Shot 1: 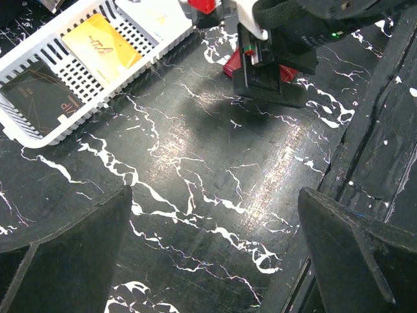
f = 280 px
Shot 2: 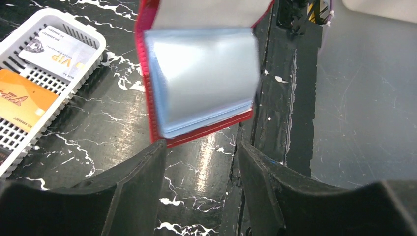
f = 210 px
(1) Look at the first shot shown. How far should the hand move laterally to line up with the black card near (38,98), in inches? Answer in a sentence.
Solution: The left/right gap between the gripper fingers and the black card near (38,98) measures 8.0in to the left.
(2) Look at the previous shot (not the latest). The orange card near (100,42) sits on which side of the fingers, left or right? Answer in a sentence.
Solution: With respect to the fingers, the orange card near (100,42) is located on the left.
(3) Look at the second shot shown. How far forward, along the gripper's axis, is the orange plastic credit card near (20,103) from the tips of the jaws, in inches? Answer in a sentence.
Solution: Along the tool axis, the orange plastic credit card near (20,103) sits beyond the tool tip by 4.4in.
